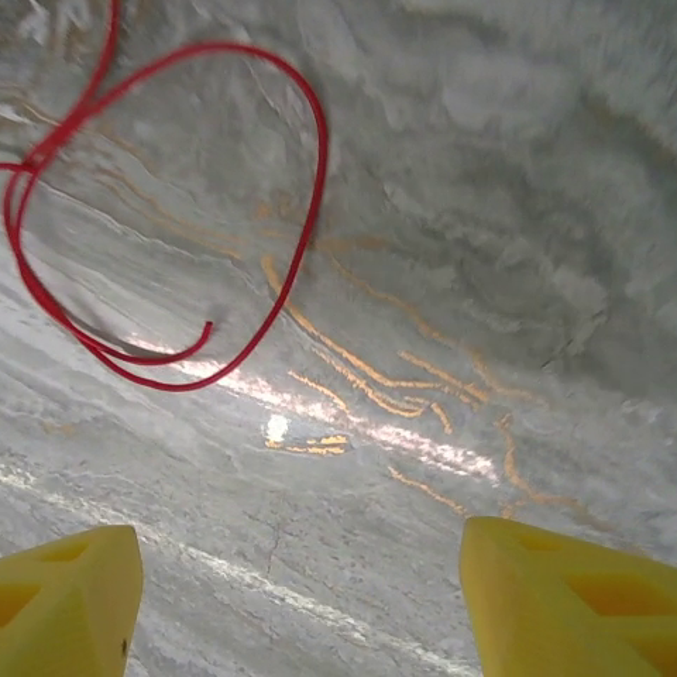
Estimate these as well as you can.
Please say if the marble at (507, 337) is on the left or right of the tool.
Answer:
Right.
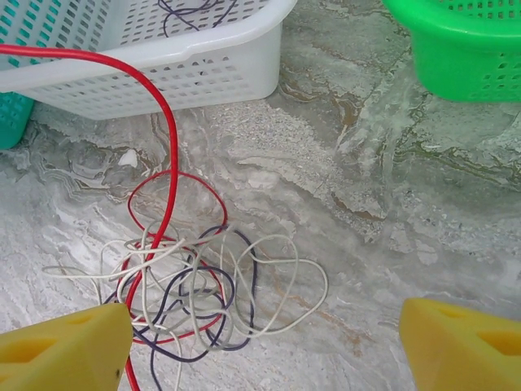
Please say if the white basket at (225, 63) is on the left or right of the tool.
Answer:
Left.
